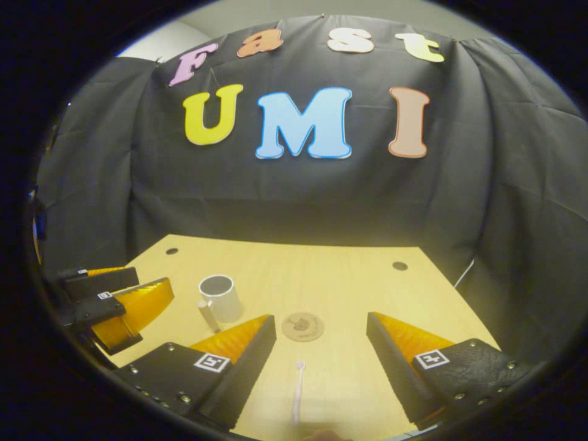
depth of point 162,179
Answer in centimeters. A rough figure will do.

Approx. 84 centimeters

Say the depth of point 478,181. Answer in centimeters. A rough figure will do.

Approx. 55 centimeters

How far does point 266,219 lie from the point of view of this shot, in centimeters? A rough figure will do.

Approx. 87 centimeters

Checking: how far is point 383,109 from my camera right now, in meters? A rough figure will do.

Approx. 0.59 meters

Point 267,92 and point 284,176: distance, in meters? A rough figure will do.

Approx. 0.43 meters

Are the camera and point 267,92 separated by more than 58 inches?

No

